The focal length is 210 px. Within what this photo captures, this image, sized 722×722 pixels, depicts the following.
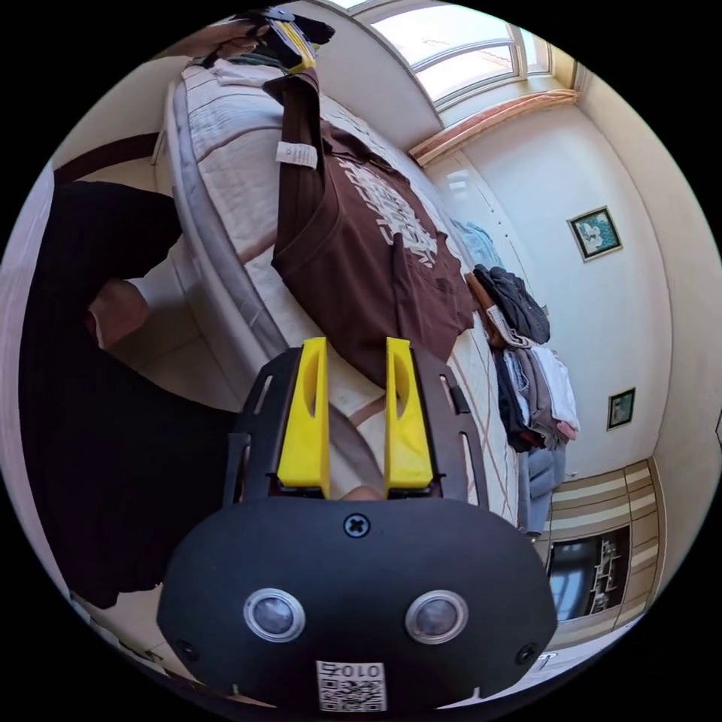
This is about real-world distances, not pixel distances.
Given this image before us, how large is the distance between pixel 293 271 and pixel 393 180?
499 millimetres

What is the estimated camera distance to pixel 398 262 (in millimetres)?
218

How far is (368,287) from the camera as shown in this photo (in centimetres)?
19.1

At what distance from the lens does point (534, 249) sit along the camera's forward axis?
4.708 feet

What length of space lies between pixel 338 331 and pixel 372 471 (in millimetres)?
149

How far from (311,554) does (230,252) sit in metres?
0.239

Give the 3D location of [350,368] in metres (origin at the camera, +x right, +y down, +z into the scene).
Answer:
(-0.011, 0.000, 0.194)

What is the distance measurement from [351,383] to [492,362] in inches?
22.57

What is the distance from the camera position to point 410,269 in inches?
9.73

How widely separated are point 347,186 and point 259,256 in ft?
0.490

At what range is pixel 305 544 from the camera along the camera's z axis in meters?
0.041

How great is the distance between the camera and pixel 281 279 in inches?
6.90

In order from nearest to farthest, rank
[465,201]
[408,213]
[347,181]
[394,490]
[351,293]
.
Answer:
[394,490] < [351,293] < [347,181] < [408,213] < [465,201]

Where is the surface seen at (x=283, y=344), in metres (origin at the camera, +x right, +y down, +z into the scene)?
(-0.071, -0.021, 0.185)

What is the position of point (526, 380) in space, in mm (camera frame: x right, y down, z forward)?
(461, 37, 484)

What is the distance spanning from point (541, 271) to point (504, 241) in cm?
47.2

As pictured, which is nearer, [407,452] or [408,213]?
[407,452]

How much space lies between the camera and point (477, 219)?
159.9 centimetres

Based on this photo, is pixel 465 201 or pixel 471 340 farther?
pixel 465 201

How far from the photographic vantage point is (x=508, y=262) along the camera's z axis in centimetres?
162.5

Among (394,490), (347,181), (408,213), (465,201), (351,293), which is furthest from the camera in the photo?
(465,201)

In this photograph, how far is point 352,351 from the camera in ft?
0.613

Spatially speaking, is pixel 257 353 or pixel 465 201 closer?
pixel 257 353
